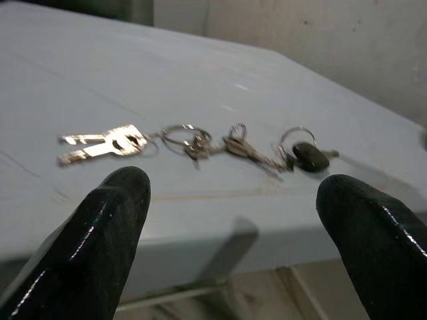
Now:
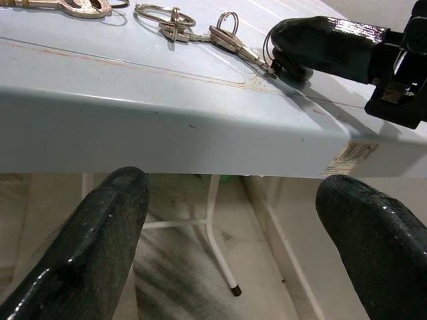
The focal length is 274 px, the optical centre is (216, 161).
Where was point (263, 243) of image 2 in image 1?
[291, 304]
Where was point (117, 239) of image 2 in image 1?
on the gripper
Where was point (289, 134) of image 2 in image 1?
[302, 233]
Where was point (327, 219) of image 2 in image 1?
on the gripper
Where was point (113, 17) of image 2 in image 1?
[148, 148]
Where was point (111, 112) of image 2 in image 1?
[166, 246]
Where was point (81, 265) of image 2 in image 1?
on the gripper
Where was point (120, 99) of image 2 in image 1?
[171, 235]
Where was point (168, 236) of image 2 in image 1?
[192, 307]
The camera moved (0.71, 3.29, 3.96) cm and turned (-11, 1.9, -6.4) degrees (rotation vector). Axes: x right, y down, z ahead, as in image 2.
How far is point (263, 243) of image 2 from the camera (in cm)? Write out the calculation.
Same point in image 1: (291, 304)
Lens distortion: small
Corrected for the turn = (291, 304) rotated by (11, -1.9, 6.4) degrees = (264, 248)
Shift in y = 248 − 243 = 5 px, too small to triangulate
Estimated depth ≈ 97.6 cm
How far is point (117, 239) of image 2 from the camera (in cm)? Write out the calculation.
Same point in image 1: it moves with the camera, so can't triangulate
Estimated depth ≈ 7.0 cm
